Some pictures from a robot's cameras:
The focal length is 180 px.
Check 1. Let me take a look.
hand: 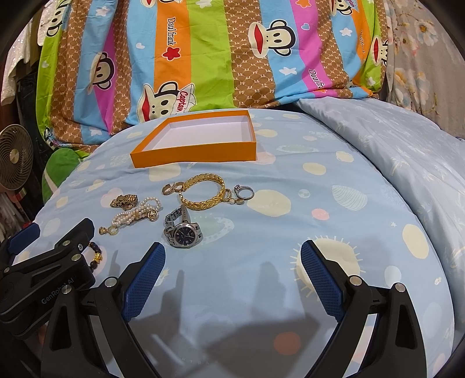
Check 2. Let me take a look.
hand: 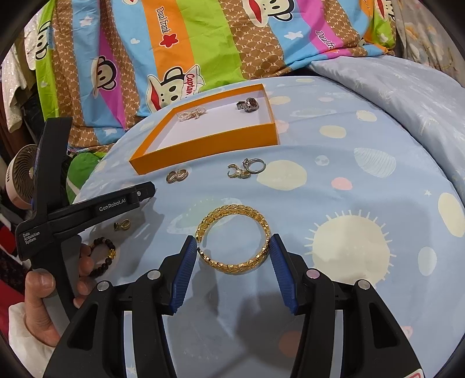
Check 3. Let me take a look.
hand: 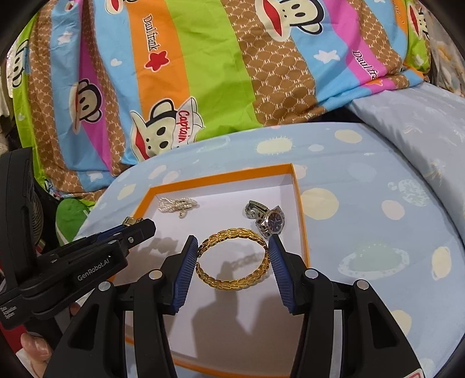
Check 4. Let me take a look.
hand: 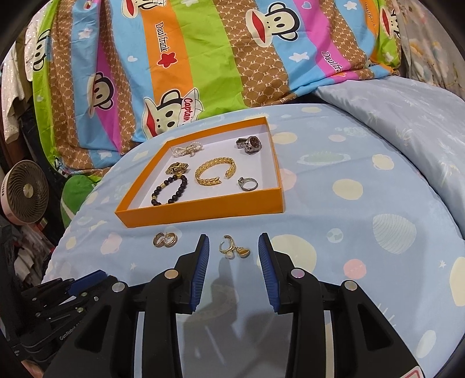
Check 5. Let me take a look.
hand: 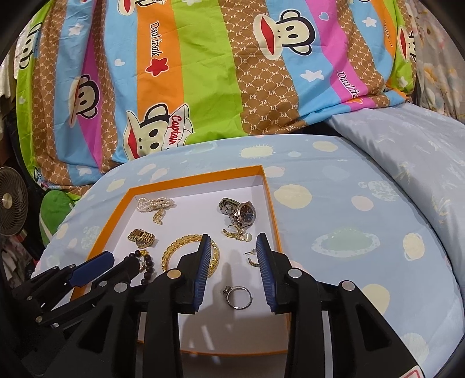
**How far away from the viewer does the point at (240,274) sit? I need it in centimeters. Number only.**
14.7

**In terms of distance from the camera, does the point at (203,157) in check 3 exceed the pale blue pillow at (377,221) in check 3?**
yep

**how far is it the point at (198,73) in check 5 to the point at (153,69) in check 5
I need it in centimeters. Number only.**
13.8

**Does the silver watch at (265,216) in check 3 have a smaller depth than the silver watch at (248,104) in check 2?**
yep

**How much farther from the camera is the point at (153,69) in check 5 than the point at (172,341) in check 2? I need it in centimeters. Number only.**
28.5

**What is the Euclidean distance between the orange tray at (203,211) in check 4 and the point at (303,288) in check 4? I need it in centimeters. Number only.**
13.0

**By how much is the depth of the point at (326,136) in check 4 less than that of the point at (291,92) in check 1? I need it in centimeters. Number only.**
26.1

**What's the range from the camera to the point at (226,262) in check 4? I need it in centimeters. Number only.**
14.7

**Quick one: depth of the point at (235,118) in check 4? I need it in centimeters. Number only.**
41.8

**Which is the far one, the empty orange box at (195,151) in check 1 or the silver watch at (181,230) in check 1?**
empty orange box

